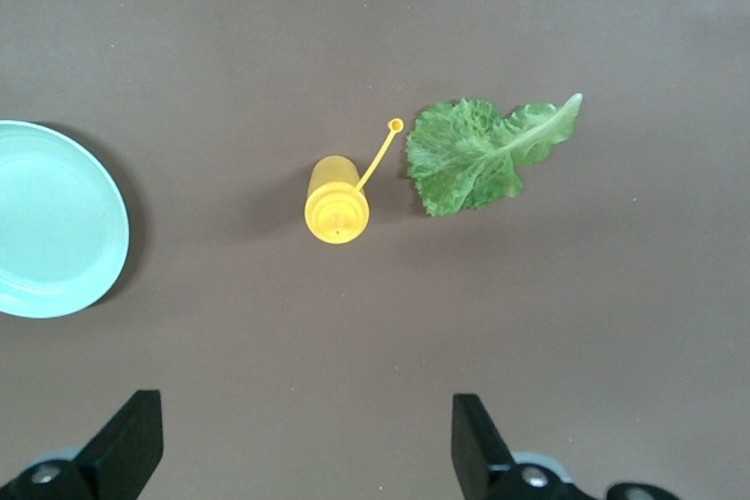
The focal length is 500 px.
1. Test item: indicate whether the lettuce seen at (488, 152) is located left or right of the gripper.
right
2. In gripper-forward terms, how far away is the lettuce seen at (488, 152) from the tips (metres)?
0.33
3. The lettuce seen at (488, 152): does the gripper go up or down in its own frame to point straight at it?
up
